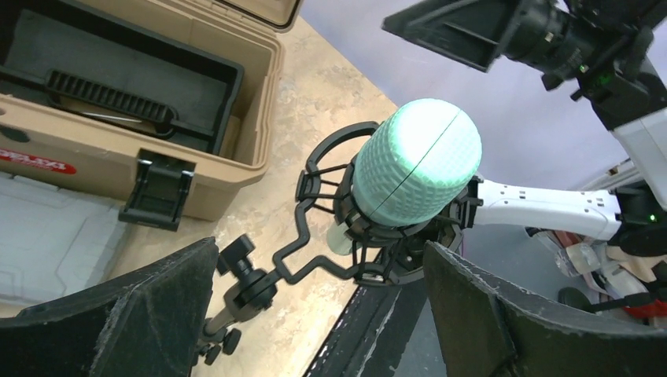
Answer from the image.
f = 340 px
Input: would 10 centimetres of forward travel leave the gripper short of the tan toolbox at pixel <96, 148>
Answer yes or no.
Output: yes
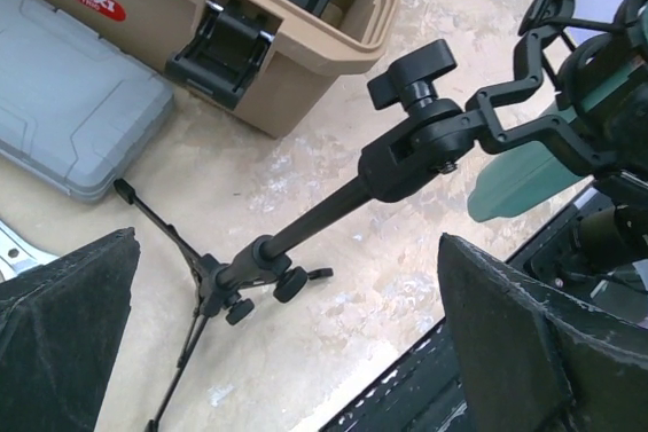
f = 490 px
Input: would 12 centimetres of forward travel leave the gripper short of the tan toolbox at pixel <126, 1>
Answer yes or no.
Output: yes
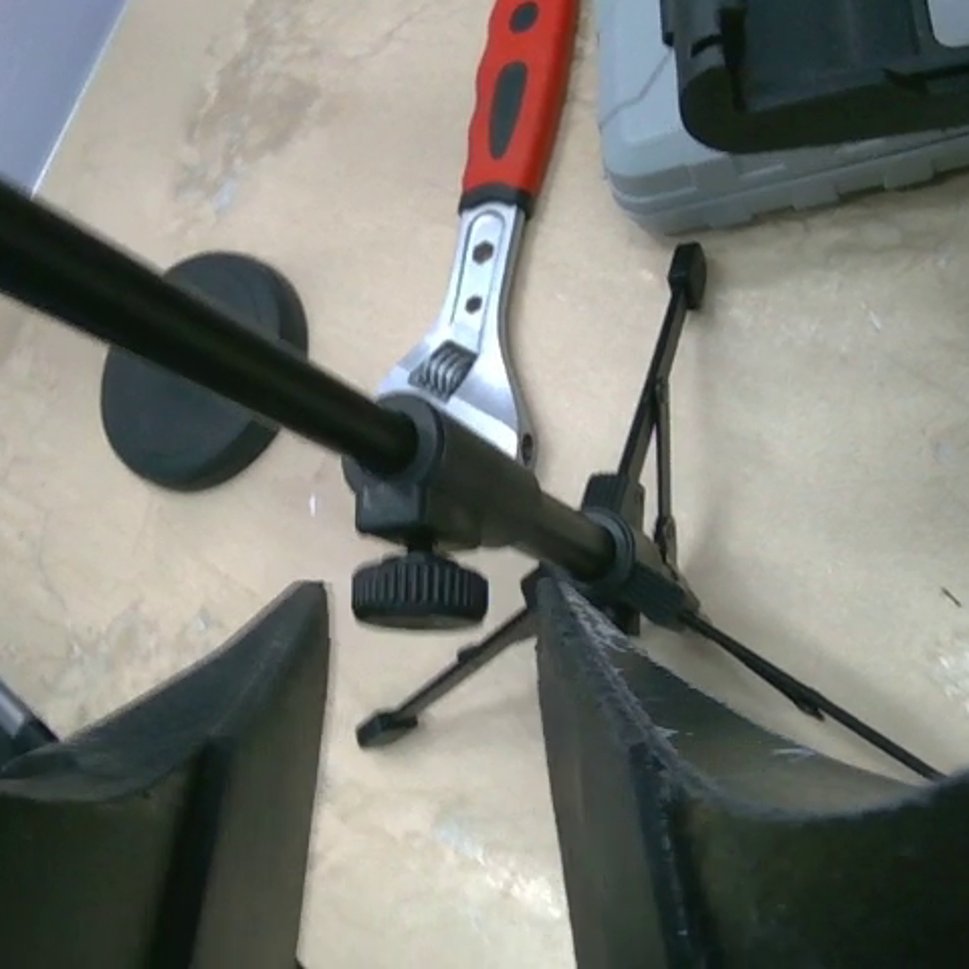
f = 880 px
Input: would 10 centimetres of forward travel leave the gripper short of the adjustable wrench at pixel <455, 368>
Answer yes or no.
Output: yes
